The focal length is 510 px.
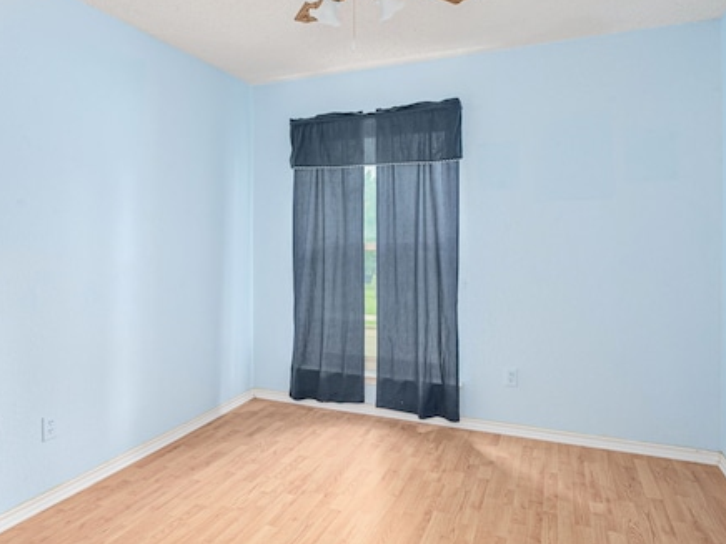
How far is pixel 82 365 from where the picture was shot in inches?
104

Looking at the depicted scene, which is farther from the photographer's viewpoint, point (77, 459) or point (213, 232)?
point (213, 232)

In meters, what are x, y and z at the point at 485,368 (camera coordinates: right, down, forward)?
(0.82, 0.64, 3.48)

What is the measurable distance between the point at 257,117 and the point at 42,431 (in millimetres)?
2651

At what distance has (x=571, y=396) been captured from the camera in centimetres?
328

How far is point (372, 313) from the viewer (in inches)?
150

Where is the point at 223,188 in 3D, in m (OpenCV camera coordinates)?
(-1.03, -0.62, 3.74)

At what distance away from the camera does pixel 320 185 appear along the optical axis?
3813mm

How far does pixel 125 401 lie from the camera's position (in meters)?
2.93

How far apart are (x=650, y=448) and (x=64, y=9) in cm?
402

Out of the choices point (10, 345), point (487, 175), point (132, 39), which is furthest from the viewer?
point (487, 175)

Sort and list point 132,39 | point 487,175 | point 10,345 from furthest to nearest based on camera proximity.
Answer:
point 487,175 > point 132,39 > point 10,345

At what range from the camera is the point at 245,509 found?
248 cm

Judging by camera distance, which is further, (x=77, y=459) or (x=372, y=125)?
(x=372, y=125)

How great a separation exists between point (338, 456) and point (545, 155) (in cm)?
226

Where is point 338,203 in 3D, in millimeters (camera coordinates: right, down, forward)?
(-182, -511, 3775)

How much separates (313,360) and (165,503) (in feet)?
5.17

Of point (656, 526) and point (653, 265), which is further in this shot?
point (653, 265)

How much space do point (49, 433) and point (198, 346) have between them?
115 cm

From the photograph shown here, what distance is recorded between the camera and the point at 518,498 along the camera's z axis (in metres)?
2.63

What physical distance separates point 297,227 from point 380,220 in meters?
0.67

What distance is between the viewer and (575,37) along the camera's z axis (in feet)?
10.3

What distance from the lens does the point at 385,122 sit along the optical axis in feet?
11.7
